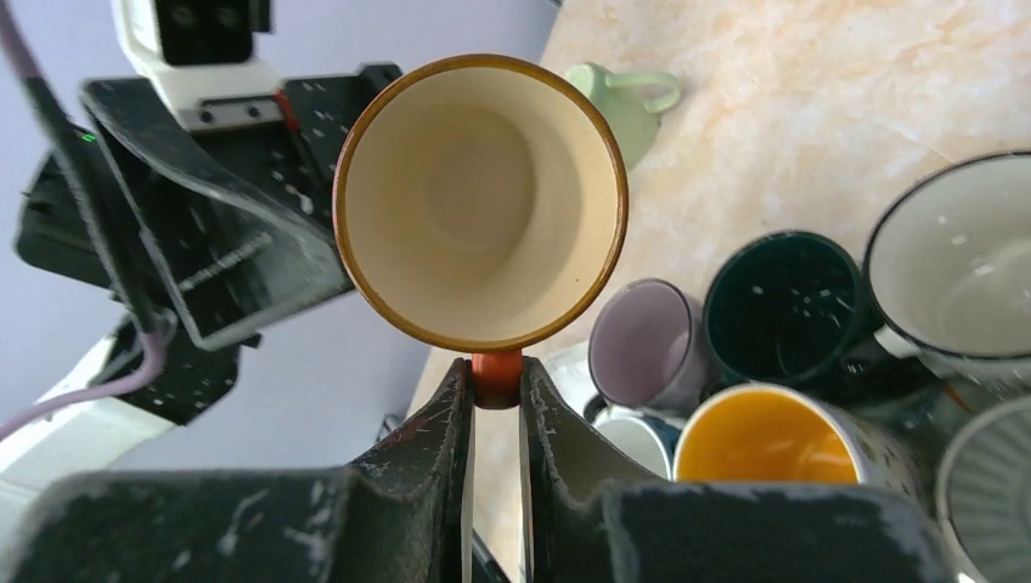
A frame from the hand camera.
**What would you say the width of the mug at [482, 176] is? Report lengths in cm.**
6.4 centimetres

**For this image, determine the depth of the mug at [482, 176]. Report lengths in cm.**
12.3 centimetres

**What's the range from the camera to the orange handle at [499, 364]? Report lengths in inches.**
5.1 inches

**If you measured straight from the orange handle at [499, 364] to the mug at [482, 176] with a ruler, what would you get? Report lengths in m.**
0.045 metres

